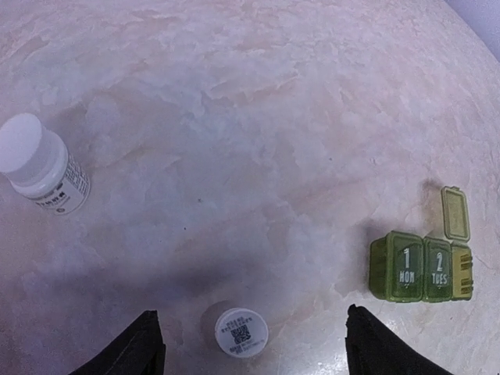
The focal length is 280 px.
Left/right direction to push the white bottle cap at (242, 332) to the green pill organizer at (414, 269): right.
Gripper direction (vertical, image) to get away from the white bottle cap at (242, 332): up.
Vertical direction in the photo, the green pill organizer at (414, 269) to the white bottle cap at (242, 332): down.
